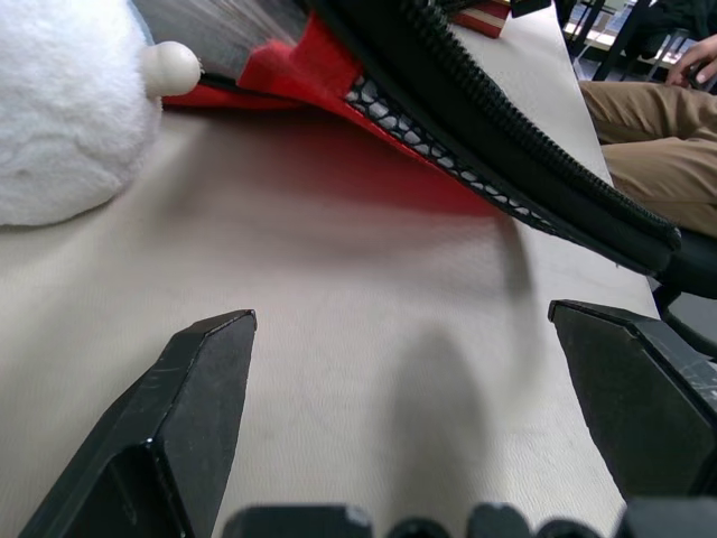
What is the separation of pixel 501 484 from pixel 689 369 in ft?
0.190

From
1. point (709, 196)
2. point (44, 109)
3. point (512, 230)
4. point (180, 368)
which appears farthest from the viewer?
point (709, 196)

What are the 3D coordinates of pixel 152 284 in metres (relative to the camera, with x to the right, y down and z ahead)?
(-0.058, 0.003, 0.125)

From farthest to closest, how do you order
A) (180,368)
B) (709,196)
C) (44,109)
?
(709,196) → (44,109) → (180,368)

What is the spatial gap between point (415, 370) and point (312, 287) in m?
0.039

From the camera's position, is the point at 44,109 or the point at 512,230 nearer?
the point at 44,109

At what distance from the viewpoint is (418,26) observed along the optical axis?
0.257 feet

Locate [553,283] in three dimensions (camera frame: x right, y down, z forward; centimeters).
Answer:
(7.1, 0.4, 15.9)

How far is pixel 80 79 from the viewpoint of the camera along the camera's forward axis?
105 millimetres

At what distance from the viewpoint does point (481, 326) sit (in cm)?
13.9

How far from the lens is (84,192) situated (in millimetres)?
123

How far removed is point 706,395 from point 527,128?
0.197 ft

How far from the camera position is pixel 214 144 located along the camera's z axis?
0.169 m

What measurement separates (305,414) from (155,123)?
0.095 metres

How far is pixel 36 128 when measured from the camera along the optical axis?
0.337 ft

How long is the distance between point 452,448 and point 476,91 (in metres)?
0.084

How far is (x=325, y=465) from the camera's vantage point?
0.335 feet

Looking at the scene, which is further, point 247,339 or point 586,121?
point 586,121

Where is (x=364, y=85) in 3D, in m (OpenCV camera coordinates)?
(0.001, -0.038, 0.089)

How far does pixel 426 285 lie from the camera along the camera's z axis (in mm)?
145

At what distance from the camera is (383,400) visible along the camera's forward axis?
116 millimetres
